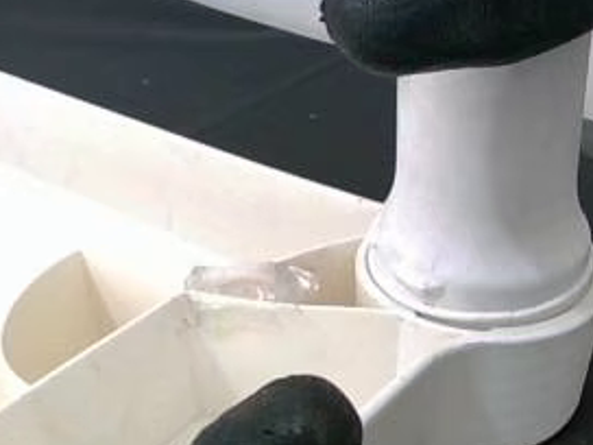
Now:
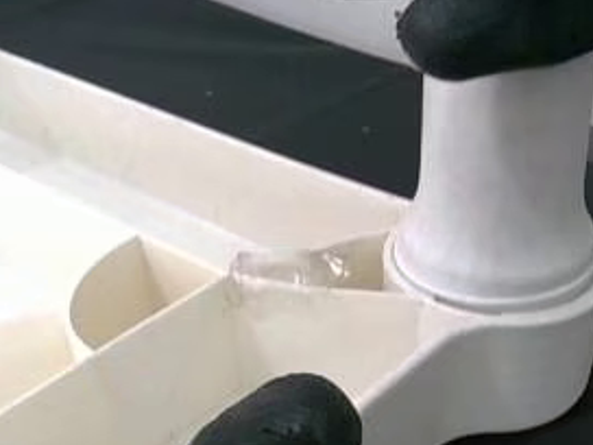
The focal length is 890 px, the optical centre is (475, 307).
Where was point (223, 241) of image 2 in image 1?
[177, 254]
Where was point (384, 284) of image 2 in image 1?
[359, 298]
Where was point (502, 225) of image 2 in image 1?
[487, 231]
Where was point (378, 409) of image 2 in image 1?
hidden
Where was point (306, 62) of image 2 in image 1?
[253, 51]
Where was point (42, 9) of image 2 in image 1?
out of view
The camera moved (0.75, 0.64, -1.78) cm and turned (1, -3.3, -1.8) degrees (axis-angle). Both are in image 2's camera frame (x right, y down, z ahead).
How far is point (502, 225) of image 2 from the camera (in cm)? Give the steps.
Same point in image 1: (487, 231)
Lens distortion: small
Without the rotation = (487, 231) rotated by (-1, 3.3, 1.8) degrees = (540, 248)
Disparity in x = 540 − 502 = 38 px
Pixels from centre = 540 − 475 = 65 px
Depth = (focal length × move right − pixels from centre × move ahead) ÷ disparity = (890 × 0.75 − 65 × (-1.78)) ÷ 38 = (667.5 − (-115.7)) ÷ 38 = 783.2 ÷ 38 = 20.6 cm
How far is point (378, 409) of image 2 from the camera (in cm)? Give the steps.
Same point in image 1: hidden, so can't triangulate
Estimated depth ≈ 18.4 cm
